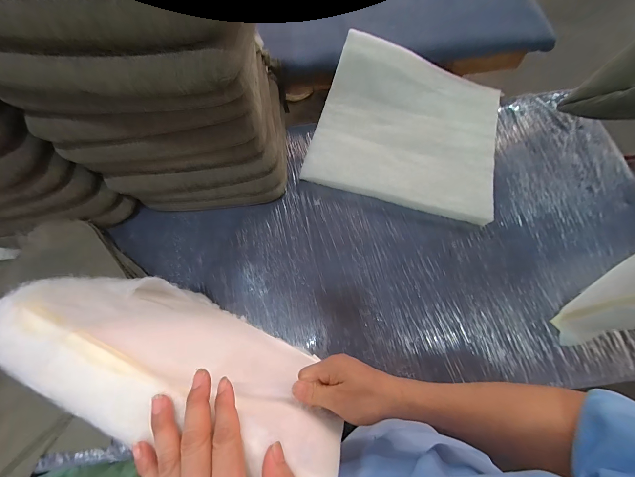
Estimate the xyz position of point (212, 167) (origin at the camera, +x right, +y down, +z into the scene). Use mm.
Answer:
(-257, -175, 687)

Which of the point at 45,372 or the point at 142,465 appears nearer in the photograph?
the point at 142,465

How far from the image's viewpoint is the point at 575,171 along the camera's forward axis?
2.830 feet

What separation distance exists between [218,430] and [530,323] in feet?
2.53

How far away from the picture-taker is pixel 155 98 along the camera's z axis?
439 millimetres

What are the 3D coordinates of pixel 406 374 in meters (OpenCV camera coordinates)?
(0.212, 0.323, 0.665)

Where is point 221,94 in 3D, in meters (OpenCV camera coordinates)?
(-0.167, -0.249, 0.484)

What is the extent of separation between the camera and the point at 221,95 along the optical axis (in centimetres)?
48.7

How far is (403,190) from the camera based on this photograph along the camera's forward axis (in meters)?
0.80

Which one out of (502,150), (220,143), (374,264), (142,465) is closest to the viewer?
(142,465)

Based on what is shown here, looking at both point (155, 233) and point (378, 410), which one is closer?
point (378, 410)

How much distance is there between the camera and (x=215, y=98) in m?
0.49

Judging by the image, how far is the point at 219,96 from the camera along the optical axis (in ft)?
1.60

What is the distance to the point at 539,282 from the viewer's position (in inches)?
29.00

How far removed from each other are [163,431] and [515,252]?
2.842 feet

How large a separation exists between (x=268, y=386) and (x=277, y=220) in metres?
0.54

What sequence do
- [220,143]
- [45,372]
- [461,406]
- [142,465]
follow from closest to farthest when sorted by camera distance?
[142,465] < [45,372] < [461,406] < [220,143]

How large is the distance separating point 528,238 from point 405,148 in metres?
0.44

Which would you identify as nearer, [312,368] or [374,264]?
[312,368]

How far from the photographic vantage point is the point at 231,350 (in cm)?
42.0

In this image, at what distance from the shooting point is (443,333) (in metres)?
0.70

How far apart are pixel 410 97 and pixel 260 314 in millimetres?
827

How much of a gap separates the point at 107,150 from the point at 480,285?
93.9 centimetres
